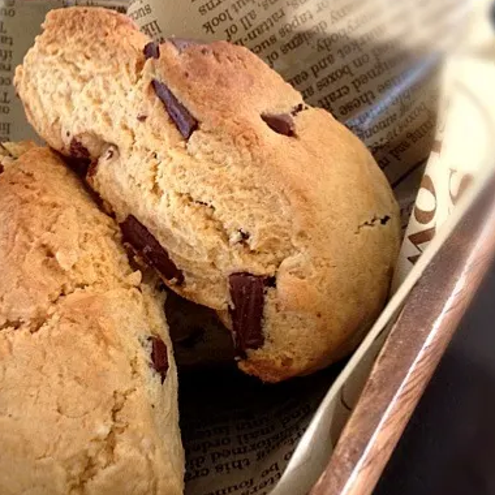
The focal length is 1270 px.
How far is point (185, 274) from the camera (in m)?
0.28
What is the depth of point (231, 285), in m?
0.28
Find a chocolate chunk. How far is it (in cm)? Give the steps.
Location: (246, 310)
Edges: (246, 274), (246, 351)
Size in pixels = 351 - 274 = 77 px
Physical size ~ 1.7 cm
Depth = focal length * physical size / size in pixels = 1270 * 1.7 / 77 = 28.0 cm
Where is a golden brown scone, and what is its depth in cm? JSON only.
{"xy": [47, 366], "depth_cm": 27.3}
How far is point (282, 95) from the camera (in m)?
0.30
